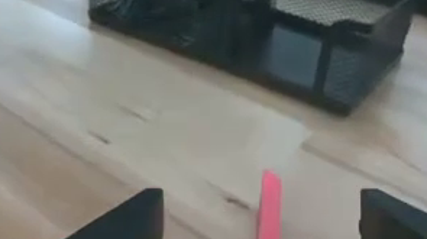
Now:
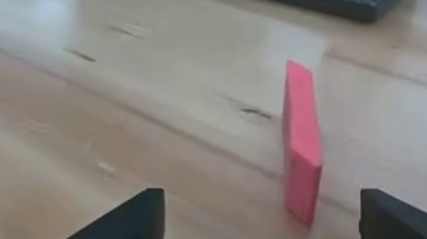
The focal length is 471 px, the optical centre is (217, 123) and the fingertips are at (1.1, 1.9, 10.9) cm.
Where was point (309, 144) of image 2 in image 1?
out of view
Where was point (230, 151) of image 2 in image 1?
[212, 238]
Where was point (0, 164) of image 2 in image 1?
out of view
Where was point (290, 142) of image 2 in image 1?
out of view
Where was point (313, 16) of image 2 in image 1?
[296, 106]
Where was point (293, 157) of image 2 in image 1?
out of view
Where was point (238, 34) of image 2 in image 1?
[230, 121]
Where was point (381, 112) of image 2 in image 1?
[340, 209]
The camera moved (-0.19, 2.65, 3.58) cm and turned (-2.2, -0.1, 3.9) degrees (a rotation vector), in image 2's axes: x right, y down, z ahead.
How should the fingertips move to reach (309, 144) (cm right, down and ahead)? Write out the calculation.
Match in image 1: out of view, so can't triangulate
Depth ≈ 10.9 cm
Right of the camera = (x - centre x) × depth / focal length = (309 - 217) × 10.9 / 471 = 2.1 cm
Down from the camera = (y - centre y) × depth / focal length = (144 - 123) × 10.9 / 471 = 0.5 cm
Offset = (right, down, depth) - fingertips = (2.1, 0.5, 10.9) - (1.1, 1.9, 10.9) = (1.0, -1.4, 0.0) cm
Would the fingertips close on that exact spot? maybe
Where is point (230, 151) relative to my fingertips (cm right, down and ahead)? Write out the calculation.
Match in image 1: (212, 238)
Lens distortion: small
Without the rotation = (212, 238) rotated by (2.2, 0.1, -3.9) degrees = (220, 219)
Parallax in y = 219 - 151 = 68 px
Pixels from centre = 219 - 123 = 96 px
Depth = (focal length × move down - pixels from centre × move ahead) / parallax = (471 × 2.65 - 96 × 3.58) / 68 = (1248.15 - 343.68) / 68 = 904.47 / 68 = 13.3 cm
Right of the camera = (x - centre x) × depth / focal length = (230 - 217) × 13.3 / 471 = 0.4 cm
Down from the camera = (y - centre y) × depth / focal length = (151 - 123) × 13.3 / 471 = 0.8 cm
Offset = (right, down, depth) - fingertips = (0.4, 0.8, 13.3) - (1.1, 1.9, 10.9) = (-0.7, -1.1, 2.4) cm
Would the fingertips close on that exact spot? no
